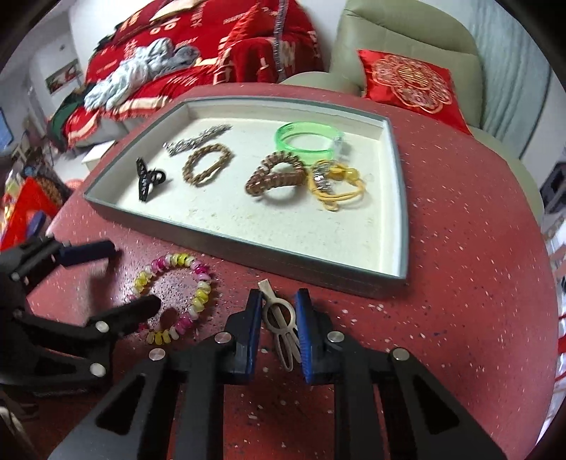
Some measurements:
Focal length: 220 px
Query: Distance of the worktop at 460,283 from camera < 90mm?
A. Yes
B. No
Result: B. No
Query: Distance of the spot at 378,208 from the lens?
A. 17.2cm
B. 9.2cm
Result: A. 17.2cm
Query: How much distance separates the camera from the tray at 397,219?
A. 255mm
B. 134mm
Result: B. 134mm
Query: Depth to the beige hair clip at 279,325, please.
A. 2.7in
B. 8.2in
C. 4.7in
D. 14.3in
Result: C. 4.7in
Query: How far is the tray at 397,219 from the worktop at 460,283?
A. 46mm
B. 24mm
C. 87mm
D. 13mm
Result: C. 87mm
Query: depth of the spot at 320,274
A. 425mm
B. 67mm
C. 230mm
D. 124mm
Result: D. 124mm
